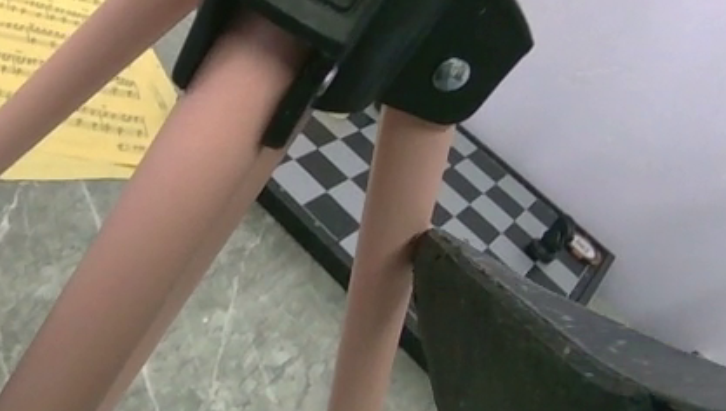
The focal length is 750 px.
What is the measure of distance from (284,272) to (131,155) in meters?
0.132

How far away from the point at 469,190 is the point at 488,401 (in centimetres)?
58.7

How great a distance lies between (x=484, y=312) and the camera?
0.115m

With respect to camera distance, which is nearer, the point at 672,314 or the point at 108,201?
the point at 108,201

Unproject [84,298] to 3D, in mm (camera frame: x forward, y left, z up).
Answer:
(105, 40, -14)

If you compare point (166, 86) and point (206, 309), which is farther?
point (166, 86)

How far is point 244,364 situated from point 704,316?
47.7cm

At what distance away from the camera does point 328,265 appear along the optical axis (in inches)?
20.95

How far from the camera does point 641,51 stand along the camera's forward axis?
0.697m

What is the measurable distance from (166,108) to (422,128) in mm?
448

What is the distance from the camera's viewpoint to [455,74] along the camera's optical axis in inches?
5.24

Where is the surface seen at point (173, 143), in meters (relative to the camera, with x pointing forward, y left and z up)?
(0.108, 0.028, 0.009)

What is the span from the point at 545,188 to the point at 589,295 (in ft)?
0.438

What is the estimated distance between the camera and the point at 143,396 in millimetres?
382

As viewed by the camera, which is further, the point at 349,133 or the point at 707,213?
the point at 707,213

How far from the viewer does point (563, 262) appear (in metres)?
0.694

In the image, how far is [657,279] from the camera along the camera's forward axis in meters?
0.752

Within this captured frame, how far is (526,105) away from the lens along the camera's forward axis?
0.760m

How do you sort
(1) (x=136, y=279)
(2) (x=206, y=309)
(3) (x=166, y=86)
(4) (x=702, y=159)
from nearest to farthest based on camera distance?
(1) (x=136, y=279)
(2) (x=206, y=309)
(3) (x=166, y=86)
(4) (x=702, y=159)

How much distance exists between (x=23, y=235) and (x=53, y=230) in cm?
1.9

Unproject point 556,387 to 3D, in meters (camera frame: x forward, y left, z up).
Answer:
(0.093, -0.021, -0.021)

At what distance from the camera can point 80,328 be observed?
4.11 inches

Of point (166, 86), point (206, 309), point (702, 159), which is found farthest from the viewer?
point (702, 159)
